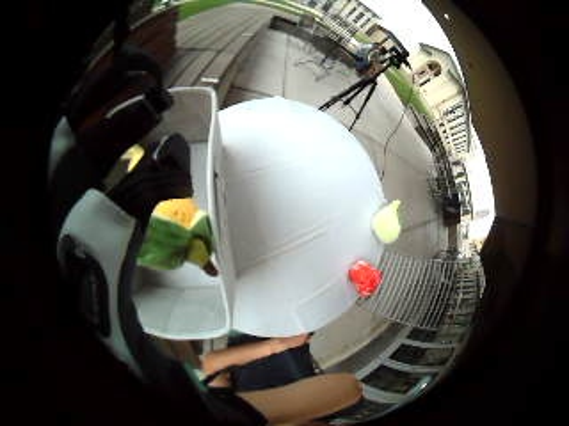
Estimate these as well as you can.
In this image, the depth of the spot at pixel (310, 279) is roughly 35.7 cm.
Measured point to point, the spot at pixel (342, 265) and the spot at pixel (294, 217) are 23.2 cm apart.
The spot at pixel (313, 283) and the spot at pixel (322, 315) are 13.2 cm apart.
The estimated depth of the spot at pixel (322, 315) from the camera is 34.9 cm.
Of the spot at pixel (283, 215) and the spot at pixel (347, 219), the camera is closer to the spot at pixel (283, 215).
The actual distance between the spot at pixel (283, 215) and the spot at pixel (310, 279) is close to 20.4 cm.
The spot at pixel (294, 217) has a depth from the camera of 37.2 cm.
